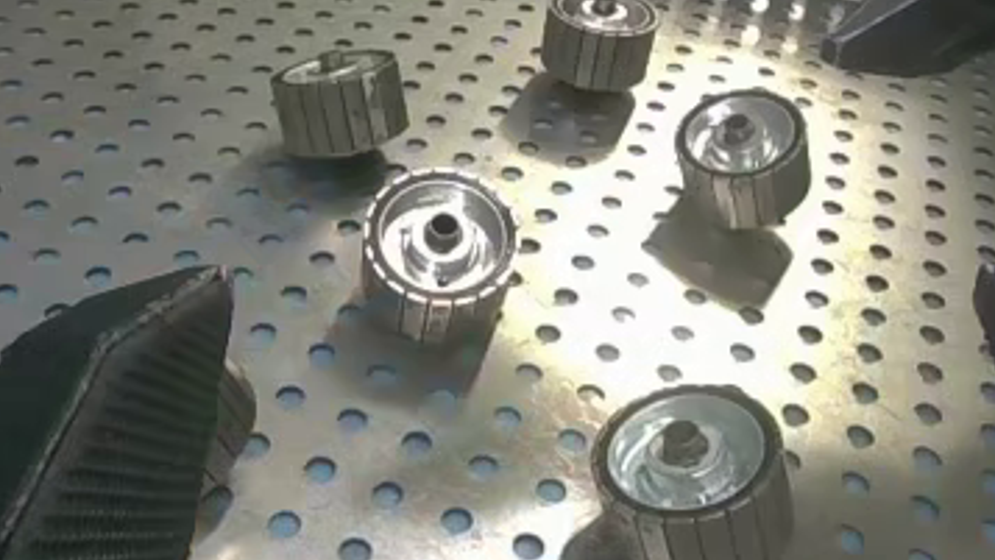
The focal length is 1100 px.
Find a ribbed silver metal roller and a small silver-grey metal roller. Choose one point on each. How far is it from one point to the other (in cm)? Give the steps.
Ribbed silver metal roller: pixel (687, 463), depth ≈ 21.7 cm
Small silver-grey metal roller: pixel (742, 140), depth ≈ 31.1 cm
Difference across the image ≈ 7.7 cm
Depth difference = 31.1 − 21.7 = 9.4 cm
Total distance = √(difference across the image² + depth difference²) = √(7.7² + 9.4²) = 12.2 cm
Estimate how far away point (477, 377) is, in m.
0.254
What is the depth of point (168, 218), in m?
0.292
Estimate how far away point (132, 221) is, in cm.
28.9
